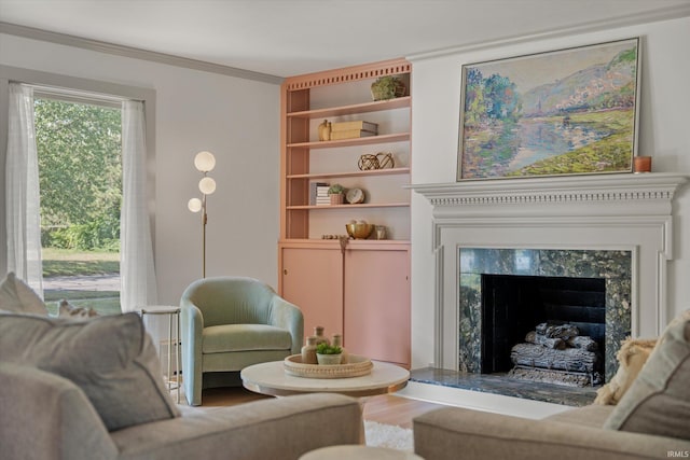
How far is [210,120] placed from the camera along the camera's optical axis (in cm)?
658

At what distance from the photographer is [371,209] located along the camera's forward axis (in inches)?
268

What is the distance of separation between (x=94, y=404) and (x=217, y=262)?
4637 mm

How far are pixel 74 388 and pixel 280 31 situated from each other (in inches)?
156

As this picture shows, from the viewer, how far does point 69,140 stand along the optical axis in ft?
18.9

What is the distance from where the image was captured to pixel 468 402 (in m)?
5.29

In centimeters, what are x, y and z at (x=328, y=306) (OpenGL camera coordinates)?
(-14, -66, -677)

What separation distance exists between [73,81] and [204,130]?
1.20 m

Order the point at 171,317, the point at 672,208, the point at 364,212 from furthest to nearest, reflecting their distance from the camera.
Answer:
1. the point at 364,212
2. the point at 171,317
3. the point at 672,208

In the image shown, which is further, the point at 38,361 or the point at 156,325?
the point at 156,325

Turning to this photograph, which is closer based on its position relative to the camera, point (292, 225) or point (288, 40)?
point (288, 40)

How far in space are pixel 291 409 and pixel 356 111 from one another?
15.7ft

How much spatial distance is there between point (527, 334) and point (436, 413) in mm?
3703

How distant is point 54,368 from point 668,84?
166 inches

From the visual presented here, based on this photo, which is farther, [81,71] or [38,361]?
[81,71]

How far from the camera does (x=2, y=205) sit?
17.4ft

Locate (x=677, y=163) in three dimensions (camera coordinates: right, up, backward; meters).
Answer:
(2.07, 0.42, -4.90)

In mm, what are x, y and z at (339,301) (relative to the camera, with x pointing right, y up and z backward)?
(-50, -604, -6676)

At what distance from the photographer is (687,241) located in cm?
482

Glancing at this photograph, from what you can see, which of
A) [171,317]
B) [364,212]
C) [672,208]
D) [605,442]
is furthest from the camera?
[364,212]

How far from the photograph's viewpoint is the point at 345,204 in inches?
271

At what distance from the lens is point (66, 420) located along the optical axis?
6.24 feet

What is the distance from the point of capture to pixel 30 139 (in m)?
5.42
